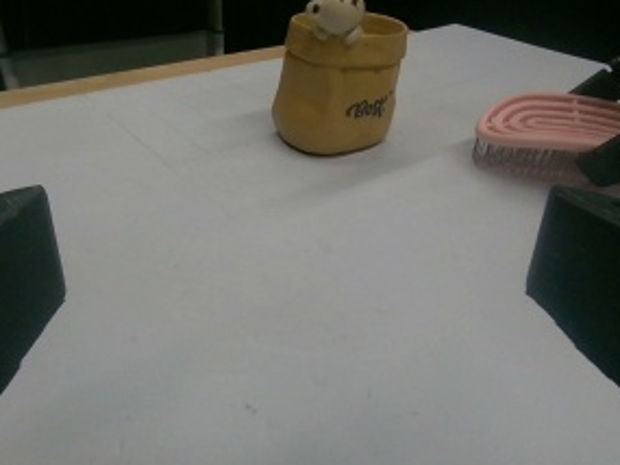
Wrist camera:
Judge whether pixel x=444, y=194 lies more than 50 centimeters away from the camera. No
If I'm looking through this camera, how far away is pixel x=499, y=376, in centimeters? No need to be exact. Roughly 19 centimeters
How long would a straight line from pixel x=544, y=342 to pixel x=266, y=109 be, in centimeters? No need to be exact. Roughly 27 centimeters
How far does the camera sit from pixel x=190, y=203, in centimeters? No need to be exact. Roughly 26 centimeters
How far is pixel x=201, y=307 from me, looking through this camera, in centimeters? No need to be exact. Roughly 20 centimeters
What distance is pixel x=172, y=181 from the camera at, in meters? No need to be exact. Roughly 0.28 meters
